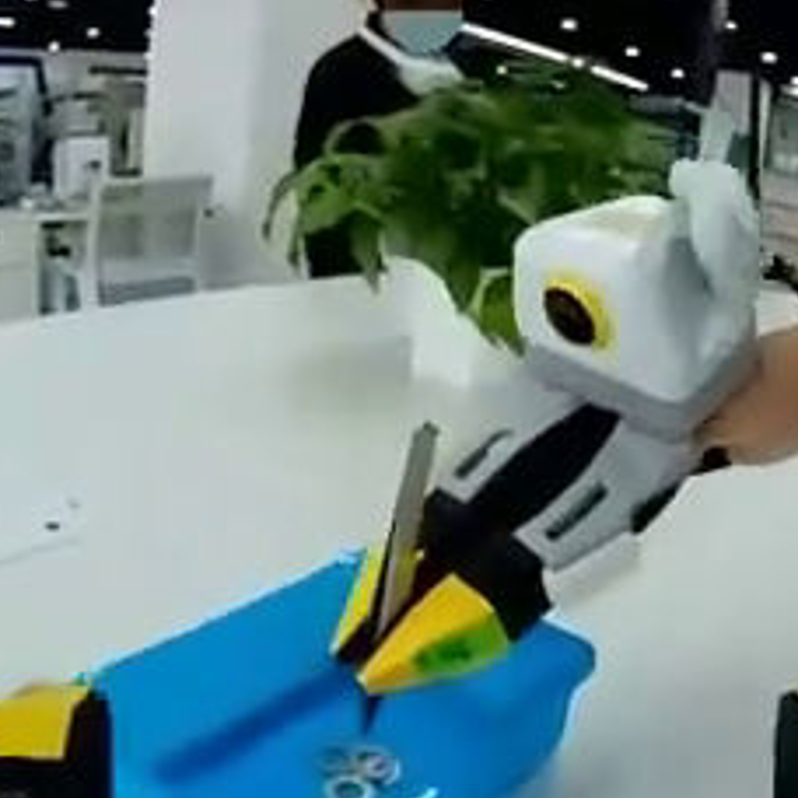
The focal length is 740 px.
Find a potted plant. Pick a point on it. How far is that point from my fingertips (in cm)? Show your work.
Where the fingertips would meet: at (459, 712), depth ≈ 11.6 cm
Potted plant: at (435, 187), depth ≈ 66.1 cm
Ahead = object depth - fingertip depth = 66.1 - 11.6 = 54.5 cm
Right of the fingertips ≈ -0.6 cm
Down from the fingertips ≈ -22.2 cm
Distance = √(ahead² + right² + down²) = √(54.5² + (-0.6)² + (-22.2)²) = 58.9 cm
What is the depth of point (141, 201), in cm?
246.4
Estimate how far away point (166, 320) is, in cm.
97.6
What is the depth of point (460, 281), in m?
0.648
